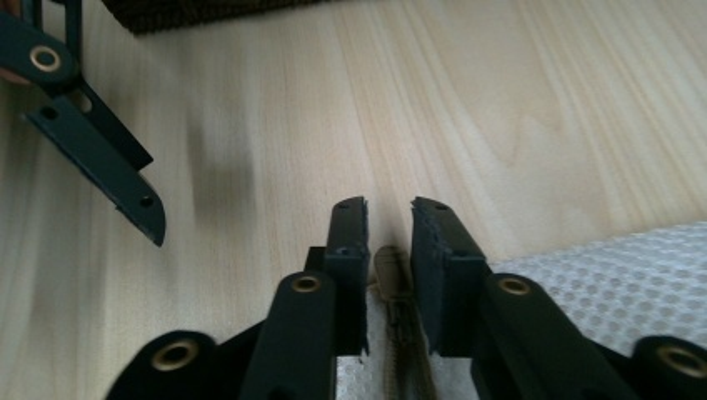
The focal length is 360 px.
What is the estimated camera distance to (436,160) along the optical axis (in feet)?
0.426

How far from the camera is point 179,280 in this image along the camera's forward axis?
0.120m

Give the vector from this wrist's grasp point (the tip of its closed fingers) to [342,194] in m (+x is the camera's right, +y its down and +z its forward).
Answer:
(-0.012, -0.009, 0.016)

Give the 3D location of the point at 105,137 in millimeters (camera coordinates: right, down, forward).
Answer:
(-62, -16, 91)

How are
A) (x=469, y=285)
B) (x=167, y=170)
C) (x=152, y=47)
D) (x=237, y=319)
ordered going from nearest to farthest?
(x=469, y=285) → (x=237, y=319) → (x=167, y=170) → (x=152, y=47)

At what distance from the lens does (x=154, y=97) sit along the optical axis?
0.487 feet

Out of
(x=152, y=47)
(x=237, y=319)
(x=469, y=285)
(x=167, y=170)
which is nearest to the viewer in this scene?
(x=469, y=285)

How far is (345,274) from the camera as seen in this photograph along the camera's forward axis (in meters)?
0.070

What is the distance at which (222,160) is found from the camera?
0.445ft

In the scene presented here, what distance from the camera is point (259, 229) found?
0.125 metres

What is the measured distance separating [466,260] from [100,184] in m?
0.083

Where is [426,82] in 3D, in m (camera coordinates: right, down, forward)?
(0.029, -0.046, 0.142)

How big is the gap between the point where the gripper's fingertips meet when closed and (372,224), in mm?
11

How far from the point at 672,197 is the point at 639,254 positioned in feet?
0.122

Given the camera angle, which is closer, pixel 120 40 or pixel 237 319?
pixel 237 319

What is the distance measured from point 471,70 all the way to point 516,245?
0.233ft

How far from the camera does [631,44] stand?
142 mm

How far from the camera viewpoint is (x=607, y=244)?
0.112 m

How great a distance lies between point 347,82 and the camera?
5.69 inches

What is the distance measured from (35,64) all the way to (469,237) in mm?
98

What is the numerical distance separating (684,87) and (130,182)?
18.7 centimetres

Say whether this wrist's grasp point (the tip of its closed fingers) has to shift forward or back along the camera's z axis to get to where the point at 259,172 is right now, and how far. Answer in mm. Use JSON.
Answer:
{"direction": "forward", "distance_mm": 21}

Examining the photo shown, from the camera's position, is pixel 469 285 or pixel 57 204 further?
pixel 57 204

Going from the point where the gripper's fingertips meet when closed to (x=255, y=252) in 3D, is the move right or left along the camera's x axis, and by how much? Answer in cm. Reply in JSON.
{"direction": "left", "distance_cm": 4.2}

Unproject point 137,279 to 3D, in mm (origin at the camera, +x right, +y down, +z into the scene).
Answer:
(-73, 27, 122)

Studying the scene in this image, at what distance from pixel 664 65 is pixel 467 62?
7.4cm

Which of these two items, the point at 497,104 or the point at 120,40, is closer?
the point at 497,104
